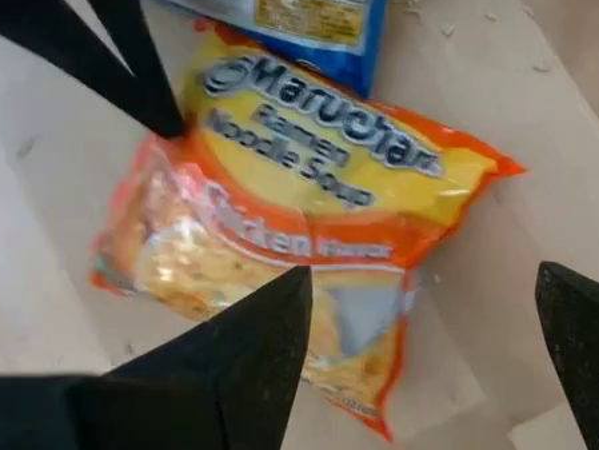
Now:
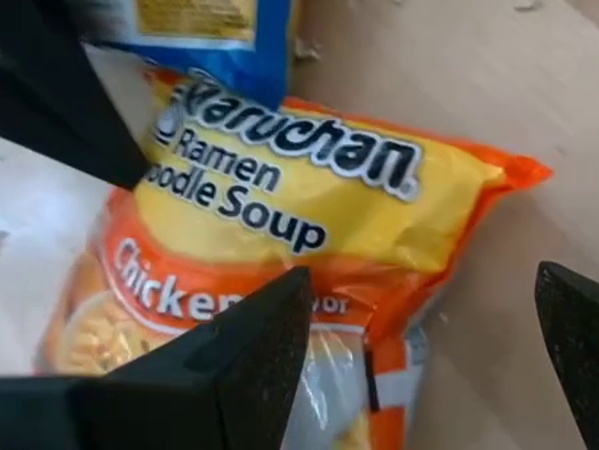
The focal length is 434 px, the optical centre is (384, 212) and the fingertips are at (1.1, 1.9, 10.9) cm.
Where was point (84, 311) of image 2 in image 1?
[172, 236]
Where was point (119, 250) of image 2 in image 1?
[205, 190]
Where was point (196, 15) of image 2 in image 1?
[313, 21]
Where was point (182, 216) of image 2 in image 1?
[267, 173]
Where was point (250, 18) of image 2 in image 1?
[358, 30]
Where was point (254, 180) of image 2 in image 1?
[329, 157]
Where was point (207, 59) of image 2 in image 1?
[315, 55]
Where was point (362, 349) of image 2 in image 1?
[400, 283]
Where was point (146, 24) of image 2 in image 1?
[262, 18]
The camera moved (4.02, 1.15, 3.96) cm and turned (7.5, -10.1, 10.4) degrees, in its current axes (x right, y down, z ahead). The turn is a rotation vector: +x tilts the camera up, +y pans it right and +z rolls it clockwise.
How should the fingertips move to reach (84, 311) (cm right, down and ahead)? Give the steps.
Same point in image 1: (172, 236)
Lens distortion: small
With the camera's turn undone = (172, 236) rotated by (-7.5, 10.1, -10.4) degrees = (269, 320)
Disparity in x = 269 − 84 = 185 px
Pixels from centre = 269 − 384 = -115 px
Depth = (focal length × move right − pixels from centre × move ahead) ÷ disparity = (434 × 4.02 − (-115) × 3.96) ÷ 185 = (1744.68 − (-455.4)) ÷ 185 = 2200.08 ÷ 185 = 11.9 cm
Right of the camera = (x − centre x) × depth ÷ focal length = (84 − 384) × 11.9 ÷ 434 = -8.2 cm
Down from the camera = (y − centre y) × depth ÷ focal length = (311 − 212) × 11.9 ÷ 434 = 2.7 cm
From the fingertips = (right, down, depth) − fingertips = (-8.2, 2.7, 11.9) − (1.1, 1.9, 10.9) = (-9.3, 0.8, 1.0) cm
Between the fingers? no
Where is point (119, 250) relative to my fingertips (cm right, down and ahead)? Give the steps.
Same point in image 1: (205, 190)
Lens distortion: small
With the camera's turn undone = (205, 190) rotated by (-7.5, 10.1, -10.4) degrees = (292, 271)
Disparity in x = 292 − 119 = 173 px
Pixels from centre = 292 − 384 = -92 px
Depth = (focal length × move right − pixels from centre × move ahead) ÷ disparity = (434 × 4.02 − (-92) × 3.96) ÷ 173 = (1744.68 − (-364.32)) ÷ 173 = 2109 ÷ 173 = 12.2 cm
Right of the camera = (x − centre x) × depth ÷ focal length = (119 − 384) × 12.2 ÷ 434 = -7.4 cm
Down from the camera = (y − centre y) × depth ÷ focal length = (250 − 212) × 12.2 ÷ 434 = 1.1 cm
From the fingertips = (right, down, depth) − fingertips = (-7.4, 1.1, 12.2) − (1.1, 1.9, 10.9) = (-8.5, -0.8, 1.3) cm
Between the fingers? no
